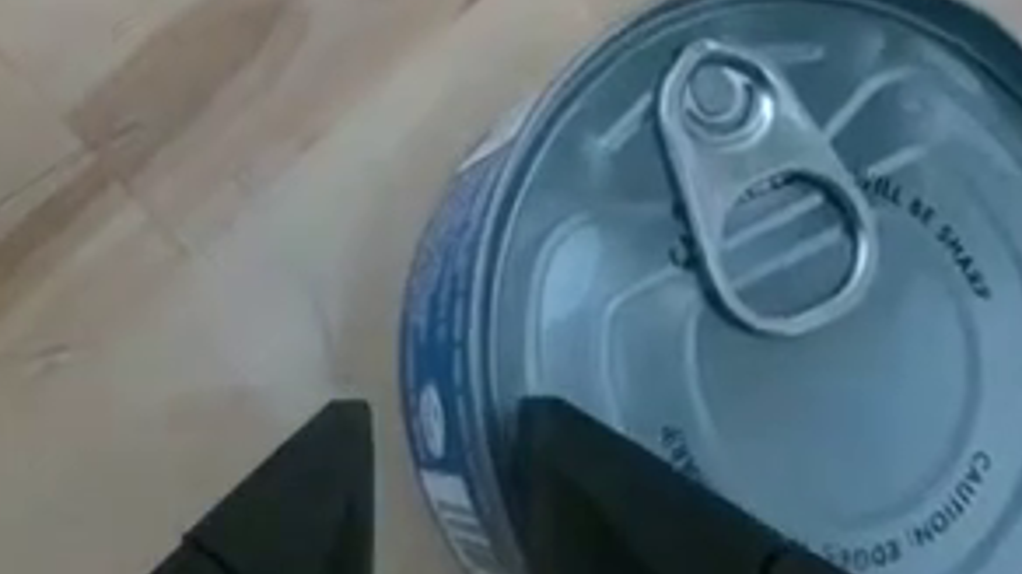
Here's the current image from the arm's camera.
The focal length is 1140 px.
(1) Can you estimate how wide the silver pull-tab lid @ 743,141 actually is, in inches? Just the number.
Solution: 0.7
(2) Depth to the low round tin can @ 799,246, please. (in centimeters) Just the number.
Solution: 12.2
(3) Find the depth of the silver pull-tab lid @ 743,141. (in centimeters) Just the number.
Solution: 12.2
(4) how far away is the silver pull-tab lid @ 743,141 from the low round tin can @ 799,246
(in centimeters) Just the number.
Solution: 1.3
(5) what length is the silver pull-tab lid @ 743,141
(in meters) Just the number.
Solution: 0.033
